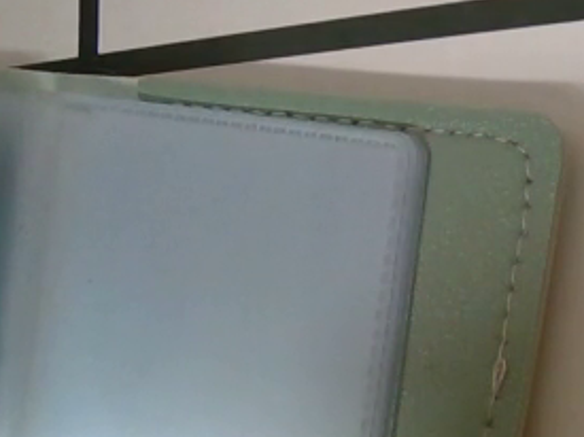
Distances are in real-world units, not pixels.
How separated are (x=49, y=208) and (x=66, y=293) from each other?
0.012m

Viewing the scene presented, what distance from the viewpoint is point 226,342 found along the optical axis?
105 millimetres

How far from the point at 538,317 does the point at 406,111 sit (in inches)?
1.16

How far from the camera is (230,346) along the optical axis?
0.342 feet

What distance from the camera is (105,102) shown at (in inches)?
4.70

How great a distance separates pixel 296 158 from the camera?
102 mm

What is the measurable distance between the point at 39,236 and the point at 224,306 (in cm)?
3.2

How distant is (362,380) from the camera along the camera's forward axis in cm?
9.5

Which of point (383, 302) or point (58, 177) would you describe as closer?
point (383, 302)

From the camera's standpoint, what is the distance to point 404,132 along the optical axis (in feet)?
0.319

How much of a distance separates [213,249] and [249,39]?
0.095 ft

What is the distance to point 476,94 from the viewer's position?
0.097 metres

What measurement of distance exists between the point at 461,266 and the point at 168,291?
39 mm

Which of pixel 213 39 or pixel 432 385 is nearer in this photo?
pixel 432 385

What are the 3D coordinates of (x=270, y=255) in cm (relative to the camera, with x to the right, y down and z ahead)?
(-0.2, 0.5, 10.3)

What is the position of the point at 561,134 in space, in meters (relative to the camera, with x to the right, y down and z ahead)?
(0.029, -0.009, 0.090)

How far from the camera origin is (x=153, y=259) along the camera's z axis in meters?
0.112

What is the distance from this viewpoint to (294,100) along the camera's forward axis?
10.8 centimetres

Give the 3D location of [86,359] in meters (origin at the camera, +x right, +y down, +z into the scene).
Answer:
(-0.027, 0.019, 0.116)
